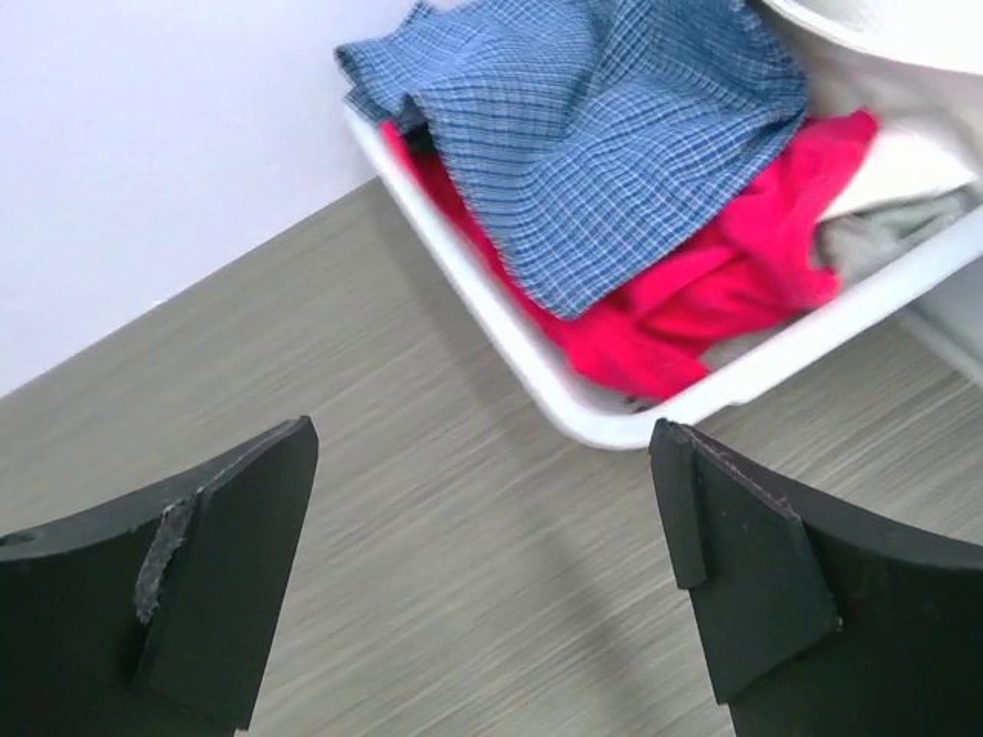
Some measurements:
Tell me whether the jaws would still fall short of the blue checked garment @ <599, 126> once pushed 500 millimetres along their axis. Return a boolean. false
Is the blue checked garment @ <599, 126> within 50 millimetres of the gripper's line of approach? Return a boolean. false
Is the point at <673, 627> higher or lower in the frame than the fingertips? lower
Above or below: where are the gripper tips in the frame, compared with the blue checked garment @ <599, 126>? below
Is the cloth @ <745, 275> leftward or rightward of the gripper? right
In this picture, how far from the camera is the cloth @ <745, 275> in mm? 261 millimetres
